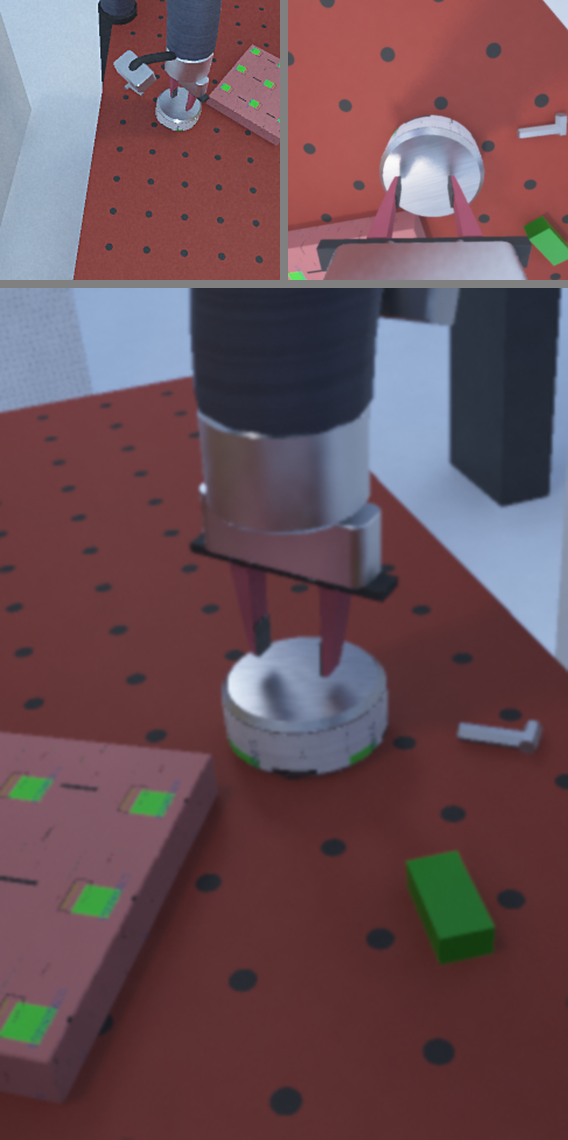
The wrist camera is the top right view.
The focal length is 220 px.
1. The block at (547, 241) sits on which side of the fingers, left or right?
Right.
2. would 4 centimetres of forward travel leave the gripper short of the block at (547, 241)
No.
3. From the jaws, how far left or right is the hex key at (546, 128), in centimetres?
Right: 10 centimetres.
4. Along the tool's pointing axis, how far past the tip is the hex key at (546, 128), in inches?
1 inch.
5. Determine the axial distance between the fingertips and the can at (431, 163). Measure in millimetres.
7 millimetres.
